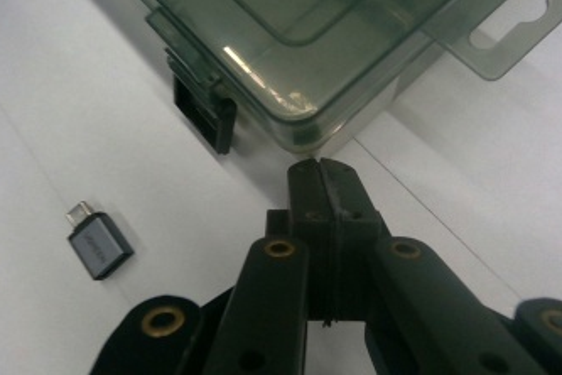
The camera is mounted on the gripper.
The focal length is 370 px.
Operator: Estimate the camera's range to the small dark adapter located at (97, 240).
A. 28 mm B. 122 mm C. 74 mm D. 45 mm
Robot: B
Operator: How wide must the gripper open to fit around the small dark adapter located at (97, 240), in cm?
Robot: 1.5 cm.
